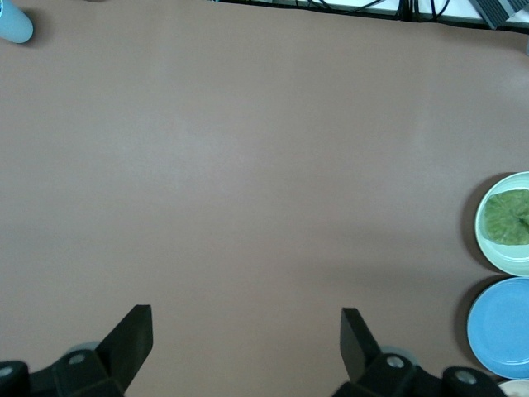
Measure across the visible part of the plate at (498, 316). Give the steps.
True size ≈ 17.6 cm
Edges: (498, 283), (498, 374)
Size in pixels = 374 − 283 = 91 px
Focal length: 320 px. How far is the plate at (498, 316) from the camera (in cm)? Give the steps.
Depth = focal length × true size / size in pixels = 320 × 17.6 / 91 = 61.9 cm
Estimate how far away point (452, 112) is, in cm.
61.9
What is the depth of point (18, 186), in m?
0.649
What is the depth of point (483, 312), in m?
0.614
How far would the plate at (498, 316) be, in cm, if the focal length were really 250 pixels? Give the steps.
Depth = focal length × true size / size in pixels = 250 × 17.6 / 91 = 48.4 cm
